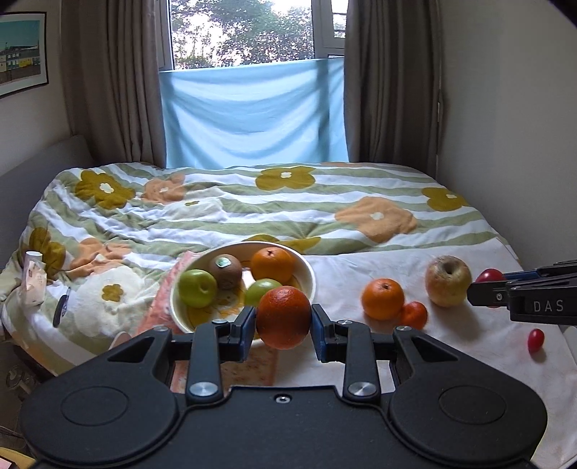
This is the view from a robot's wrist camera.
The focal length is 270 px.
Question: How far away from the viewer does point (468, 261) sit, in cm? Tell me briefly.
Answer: The distance from the camera to point (468, 261) is 40.7 cm.

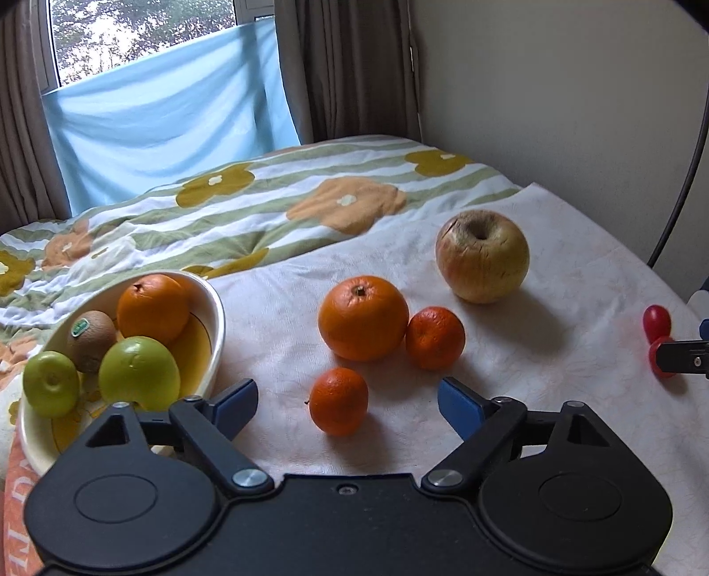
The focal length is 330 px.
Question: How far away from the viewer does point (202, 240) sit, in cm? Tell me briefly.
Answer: The distance from the camera to point (202, 240) is 72.1 cm.

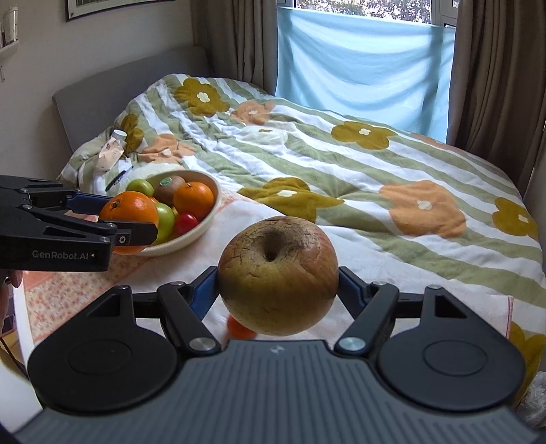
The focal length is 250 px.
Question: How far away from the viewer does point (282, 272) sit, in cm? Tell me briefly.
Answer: The distance from the camera to point (282, 272) is 10.9 cm.

